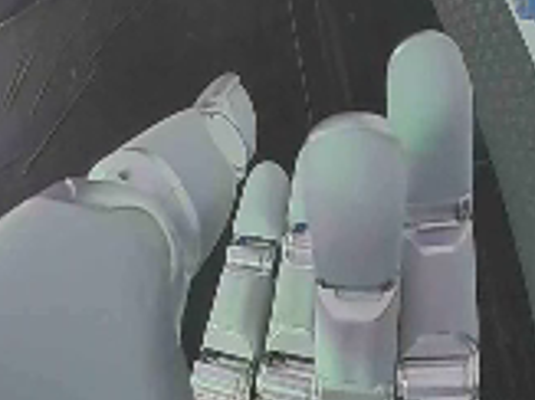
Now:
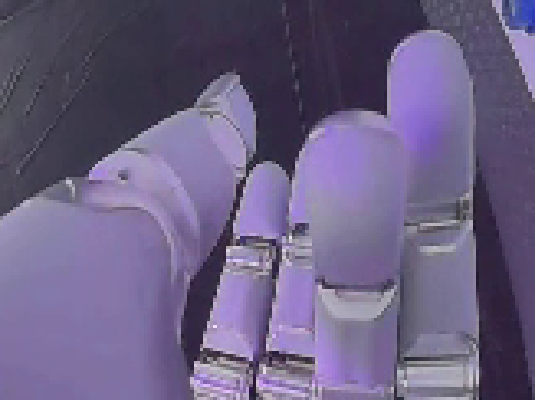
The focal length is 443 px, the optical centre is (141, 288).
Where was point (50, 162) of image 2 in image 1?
[56, 161]
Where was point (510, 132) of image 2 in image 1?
[521, 123]
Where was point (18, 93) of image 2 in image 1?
[24, 92]
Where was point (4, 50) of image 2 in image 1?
[9, 50]
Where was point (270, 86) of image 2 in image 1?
[275, 83]
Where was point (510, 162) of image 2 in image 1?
[521, 153]
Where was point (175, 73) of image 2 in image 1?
[181, 69]
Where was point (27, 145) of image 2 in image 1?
[34, 144]
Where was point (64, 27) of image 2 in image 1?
[69, 25]
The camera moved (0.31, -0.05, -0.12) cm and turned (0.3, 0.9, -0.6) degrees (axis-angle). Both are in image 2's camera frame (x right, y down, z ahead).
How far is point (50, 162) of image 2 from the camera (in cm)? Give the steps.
Match in image 1: (56, 161)
Lens distortion: too large to triangulate
Depth ≈ 102.7 cm
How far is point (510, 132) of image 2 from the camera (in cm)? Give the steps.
Match in image 1: (521, 123)
Lens distortion: too large to triangulate
Depth ≈ 21.3 cm
